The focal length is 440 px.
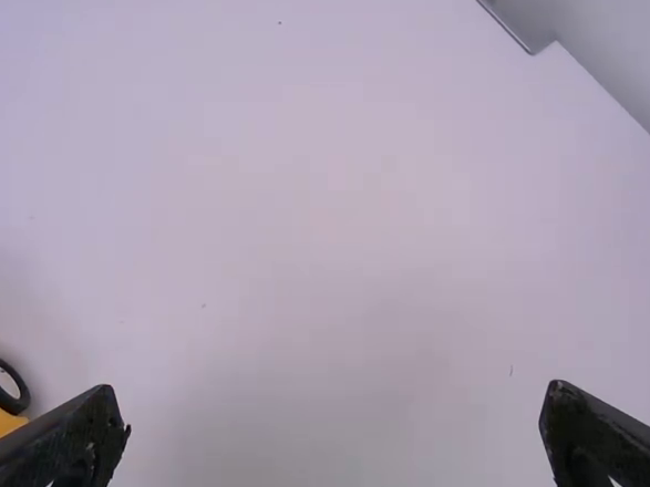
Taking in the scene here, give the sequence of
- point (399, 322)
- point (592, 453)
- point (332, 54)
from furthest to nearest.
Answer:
point (332, 54), point (399, 322), point (592, 453)

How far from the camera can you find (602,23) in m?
0.311

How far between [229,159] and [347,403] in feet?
0.454

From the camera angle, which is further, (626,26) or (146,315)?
(626,26)

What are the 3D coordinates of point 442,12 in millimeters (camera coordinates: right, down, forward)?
(82, -162, 303)

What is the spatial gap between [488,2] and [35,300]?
0.344 meters

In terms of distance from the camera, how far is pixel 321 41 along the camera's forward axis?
0.895 feet

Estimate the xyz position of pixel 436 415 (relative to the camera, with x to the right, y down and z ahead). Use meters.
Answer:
(0.055, 0.084, 0.211)

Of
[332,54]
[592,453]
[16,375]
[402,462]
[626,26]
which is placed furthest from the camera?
[626,26]

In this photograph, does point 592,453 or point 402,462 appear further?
point 402,462

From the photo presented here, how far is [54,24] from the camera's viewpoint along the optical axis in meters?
0.239

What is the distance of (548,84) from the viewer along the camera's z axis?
301mm

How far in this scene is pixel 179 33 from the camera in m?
0.254

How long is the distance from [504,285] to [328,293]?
10.1 cm

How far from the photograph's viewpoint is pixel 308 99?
256 millimetres

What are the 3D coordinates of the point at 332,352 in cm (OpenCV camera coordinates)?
(0.4, 5.3, 21.1)

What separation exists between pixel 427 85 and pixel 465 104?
0.027 meters

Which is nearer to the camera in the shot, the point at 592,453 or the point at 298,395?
the point at 592,453

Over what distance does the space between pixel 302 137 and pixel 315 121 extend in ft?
0.045

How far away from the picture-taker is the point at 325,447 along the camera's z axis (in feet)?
0.644

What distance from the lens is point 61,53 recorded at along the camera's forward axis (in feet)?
0.769

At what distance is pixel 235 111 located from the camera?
9.60 inches

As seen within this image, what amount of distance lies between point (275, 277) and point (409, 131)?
123 millimetres
